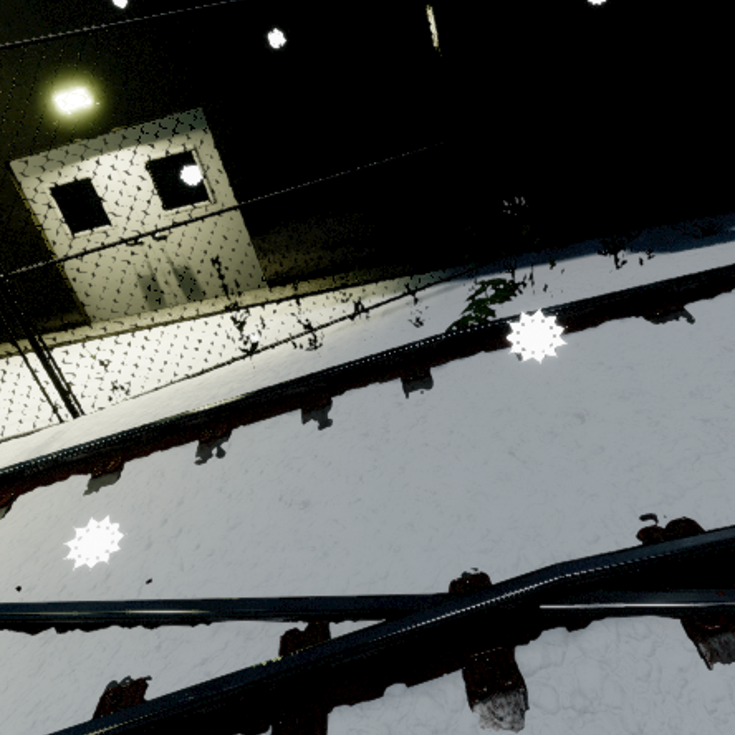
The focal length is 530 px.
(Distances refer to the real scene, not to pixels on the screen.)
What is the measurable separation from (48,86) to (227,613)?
7221 mm

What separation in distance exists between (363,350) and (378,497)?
1.73 metres

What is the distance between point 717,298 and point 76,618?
4040 mm

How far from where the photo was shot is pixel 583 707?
1.64 metres

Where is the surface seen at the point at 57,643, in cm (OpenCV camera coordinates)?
(-134, 118, 260)

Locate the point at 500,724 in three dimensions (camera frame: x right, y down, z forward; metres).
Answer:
(0.41, 1.06, 1.69)

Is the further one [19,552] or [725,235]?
[725,235]

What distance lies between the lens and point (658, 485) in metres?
2.23

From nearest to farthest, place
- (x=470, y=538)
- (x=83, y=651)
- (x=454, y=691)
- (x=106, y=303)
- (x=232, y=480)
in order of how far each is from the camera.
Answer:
(x=454, y=691) < (x=470, y=538) < (x=83, y=651) < (x=232, y=480) < (x=106, y=303)

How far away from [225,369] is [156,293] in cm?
361

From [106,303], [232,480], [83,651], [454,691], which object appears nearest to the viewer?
[454,691]

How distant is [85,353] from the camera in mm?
7452

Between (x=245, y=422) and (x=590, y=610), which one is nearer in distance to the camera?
(x=590, y=610)

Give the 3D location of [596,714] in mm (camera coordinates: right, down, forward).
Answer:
(678, 1005, 1620)

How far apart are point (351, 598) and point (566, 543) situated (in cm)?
86

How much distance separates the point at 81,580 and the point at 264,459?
1.04 meters

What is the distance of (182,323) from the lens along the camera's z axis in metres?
7.44

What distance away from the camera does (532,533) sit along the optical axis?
2.22 m

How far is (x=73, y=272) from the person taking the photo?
26.7 ft

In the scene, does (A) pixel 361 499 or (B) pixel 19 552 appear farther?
(B) pixel 19 552

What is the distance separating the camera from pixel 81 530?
171 cm

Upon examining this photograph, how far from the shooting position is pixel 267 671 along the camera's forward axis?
189cm

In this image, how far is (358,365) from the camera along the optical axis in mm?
3709
